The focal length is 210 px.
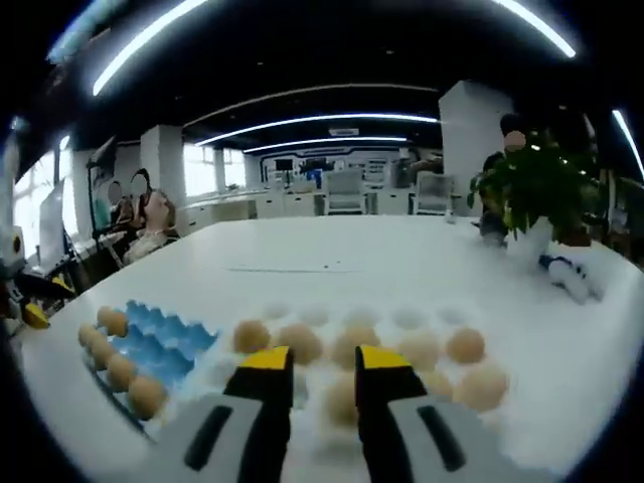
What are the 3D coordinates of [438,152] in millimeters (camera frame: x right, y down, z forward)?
(3361, -2861, 5143)

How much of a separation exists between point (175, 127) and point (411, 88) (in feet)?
15.493

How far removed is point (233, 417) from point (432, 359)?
15.1 cm

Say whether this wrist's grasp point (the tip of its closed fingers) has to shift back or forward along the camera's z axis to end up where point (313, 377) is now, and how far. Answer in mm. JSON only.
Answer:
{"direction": "forward", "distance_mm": 19}

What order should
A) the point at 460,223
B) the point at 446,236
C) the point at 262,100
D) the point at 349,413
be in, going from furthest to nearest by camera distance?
the point at 262,100 → the point at 460,223 → the point at 446,236 → the point at 349,413

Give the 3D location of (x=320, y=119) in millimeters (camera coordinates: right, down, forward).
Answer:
(-107, -3200, 4514)

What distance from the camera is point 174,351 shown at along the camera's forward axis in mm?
163

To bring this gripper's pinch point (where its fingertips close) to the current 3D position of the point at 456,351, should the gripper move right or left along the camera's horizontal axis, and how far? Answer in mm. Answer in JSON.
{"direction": "right", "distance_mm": 102}

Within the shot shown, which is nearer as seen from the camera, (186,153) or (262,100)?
(262,100)

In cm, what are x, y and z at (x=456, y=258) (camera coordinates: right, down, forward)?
(31.5, 2.2, 43.6)

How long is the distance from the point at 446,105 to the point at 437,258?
12.297 feet

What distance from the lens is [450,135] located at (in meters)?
2.709

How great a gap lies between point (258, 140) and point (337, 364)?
22.043 ft

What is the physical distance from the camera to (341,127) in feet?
17.674

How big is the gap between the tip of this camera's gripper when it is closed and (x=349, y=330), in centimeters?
5.1

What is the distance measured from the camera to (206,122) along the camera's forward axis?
3.668m

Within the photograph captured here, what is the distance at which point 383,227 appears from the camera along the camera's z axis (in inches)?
28.41

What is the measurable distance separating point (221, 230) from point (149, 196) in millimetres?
1476

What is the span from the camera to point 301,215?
8.645 feet

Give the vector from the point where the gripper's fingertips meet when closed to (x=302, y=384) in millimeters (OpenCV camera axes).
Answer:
(-29, 51, 12)

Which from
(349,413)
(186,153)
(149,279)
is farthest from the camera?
(186,153)

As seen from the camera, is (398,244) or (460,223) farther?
(460,223)

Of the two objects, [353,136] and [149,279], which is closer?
[149,279]

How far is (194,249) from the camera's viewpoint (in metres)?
0.623

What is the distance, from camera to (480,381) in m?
0.099

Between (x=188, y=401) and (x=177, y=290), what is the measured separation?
0.318 m

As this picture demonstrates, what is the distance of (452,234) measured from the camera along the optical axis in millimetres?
608
